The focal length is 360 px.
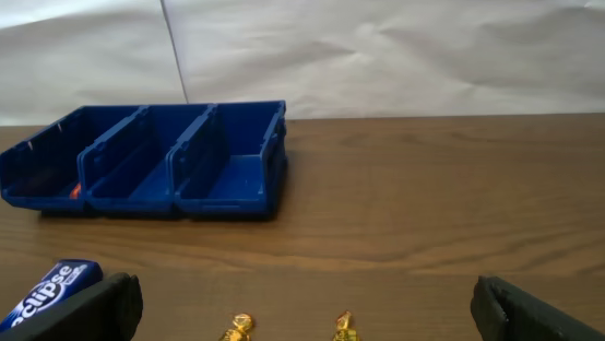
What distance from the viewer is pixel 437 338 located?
25.7 cm

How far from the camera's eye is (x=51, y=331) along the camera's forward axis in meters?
0.07

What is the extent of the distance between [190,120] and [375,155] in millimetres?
258

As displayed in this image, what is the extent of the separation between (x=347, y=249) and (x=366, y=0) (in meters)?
0.35

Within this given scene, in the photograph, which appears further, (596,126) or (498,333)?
(596,126)

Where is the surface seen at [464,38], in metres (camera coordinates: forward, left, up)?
(0.508, -0.235, 0.191)

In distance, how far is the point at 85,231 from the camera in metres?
0.40

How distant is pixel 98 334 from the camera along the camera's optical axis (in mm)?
78

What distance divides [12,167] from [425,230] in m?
0.45

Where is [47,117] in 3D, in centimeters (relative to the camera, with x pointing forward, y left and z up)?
(67.6, 47.8, 10.0)

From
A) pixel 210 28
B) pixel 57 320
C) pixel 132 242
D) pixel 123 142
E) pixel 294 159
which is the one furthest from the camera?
pixel 210 28

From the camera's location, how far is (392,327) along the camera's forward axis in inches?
10.51

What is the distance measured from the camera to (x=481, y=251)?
324 mm

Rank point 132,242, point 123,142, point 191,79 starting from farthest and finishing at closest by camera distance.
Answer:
1. point 191,79
2. point 123,142
3. point 132,242

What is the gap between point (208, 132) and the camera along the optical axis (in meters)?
0.43

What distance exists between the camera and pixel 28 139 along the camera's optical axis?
0.41 m

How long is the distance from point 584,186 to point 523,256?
156 mm

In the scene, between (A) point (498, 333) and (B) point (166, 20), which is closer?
(A) point (498, 333)

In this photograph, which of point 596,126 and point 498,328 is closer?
point 498,328

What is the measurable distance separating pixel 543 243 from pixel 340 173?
0.23m

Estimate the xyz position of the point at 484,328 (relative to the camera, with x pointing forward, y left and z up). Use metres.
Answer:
(0.094, -0.048, -0.042)

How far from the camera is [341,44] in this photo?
1.745 feet

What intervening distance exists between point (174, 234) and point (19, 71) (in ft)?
1.66
